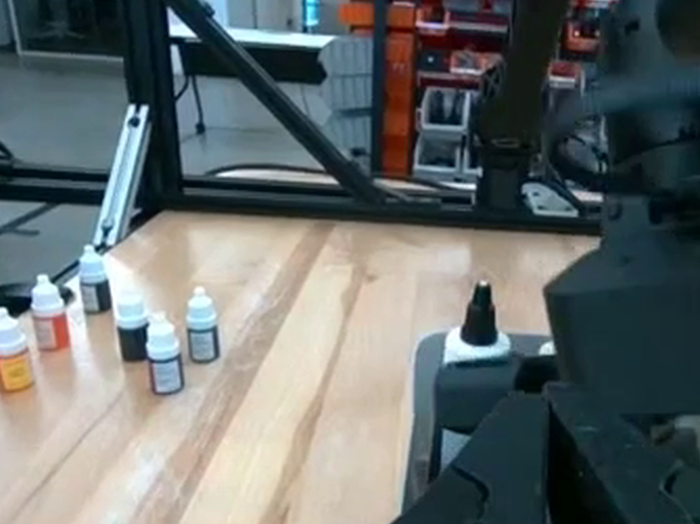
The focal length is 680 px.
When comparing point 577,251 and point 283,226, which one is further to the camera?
point 283,226

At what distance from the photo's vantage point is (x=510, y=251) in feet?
2.15

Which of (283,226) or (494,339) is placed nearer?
(494,339)

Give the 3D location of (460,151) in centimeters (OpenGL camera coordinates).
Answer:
(38.5, 38.0, -231.1)

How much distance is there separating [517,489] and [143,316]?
42.0 centimetres

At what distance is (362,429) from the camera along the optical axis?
0.39 metres

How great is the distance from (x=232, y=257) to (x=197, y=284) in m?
0.06

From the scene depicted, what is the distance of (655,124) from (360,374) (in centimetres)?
30.2

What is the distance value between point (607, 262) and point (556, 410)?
0.08 meters

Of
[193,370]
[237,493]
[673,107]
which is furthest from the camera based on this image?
[193,370]

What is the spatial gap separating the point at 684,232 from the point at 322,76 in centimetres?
280.5

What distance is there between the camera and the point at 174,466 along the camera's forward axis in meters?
0.36

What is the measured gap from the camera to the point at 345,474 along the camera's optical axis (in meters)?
0.35

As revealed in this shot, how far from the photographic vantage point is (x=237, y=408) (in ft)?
1.35

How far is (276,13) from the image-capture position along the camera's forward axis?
5.01 m

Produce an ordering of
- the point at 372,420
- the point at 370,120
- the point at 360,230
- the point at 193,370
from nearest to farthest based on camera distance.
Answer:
the point at 372,420, the point at 193,370, the point at 360,230, the point at 370,120

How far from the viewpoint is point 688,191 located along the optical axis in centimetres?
16.5

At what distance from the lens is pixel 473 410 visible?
21.6 centimetres

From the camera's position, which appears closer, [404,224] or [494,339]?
[494,339]

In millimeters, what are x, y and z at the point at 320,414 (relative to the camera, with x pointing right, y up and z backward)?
(-16, -89, -402)

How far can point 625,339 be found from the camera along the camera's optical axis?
0.14 m

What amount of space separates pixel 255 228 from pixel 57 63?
506.3cm

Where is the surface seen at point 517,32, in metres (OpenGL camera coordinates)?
(0.137, 0.188, -0.544)
